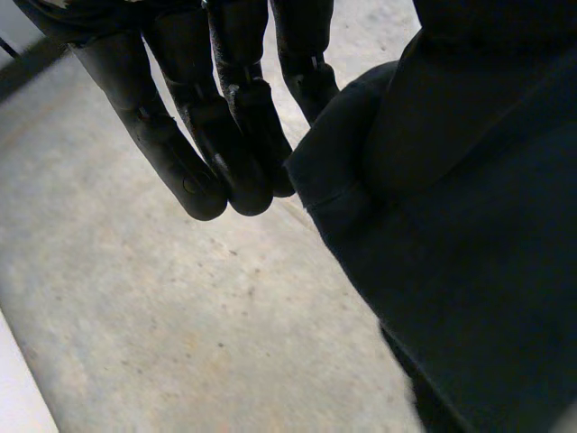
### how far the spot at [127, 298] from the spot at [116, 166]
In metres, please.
0.35 m

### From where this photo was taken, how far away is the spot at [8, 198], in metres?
0.89 m

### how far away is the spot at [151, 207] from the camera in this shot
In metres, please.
0.79 m

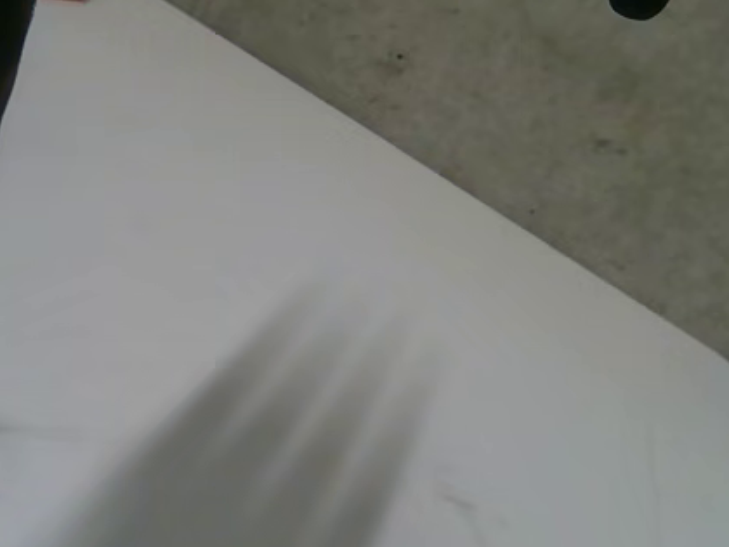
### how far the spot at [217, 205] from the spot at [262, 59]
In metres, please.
0.32 m

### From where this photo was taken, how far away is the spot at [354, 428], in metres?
0.34 m

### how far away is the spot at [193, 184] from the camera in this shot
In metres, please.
0.44 m

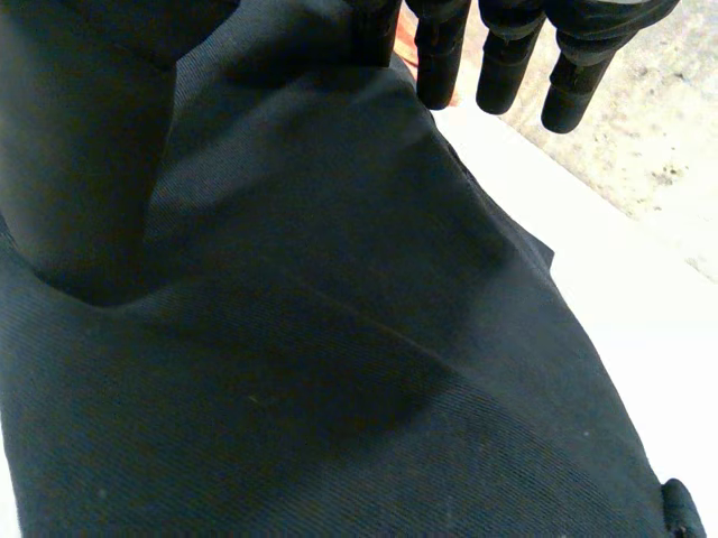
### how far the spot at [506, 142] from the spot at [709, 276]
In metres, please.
0.31 m

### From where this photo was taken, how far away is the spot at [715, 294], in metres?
0.53 m

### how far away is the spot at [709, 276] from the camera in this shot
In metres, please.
0.57 m

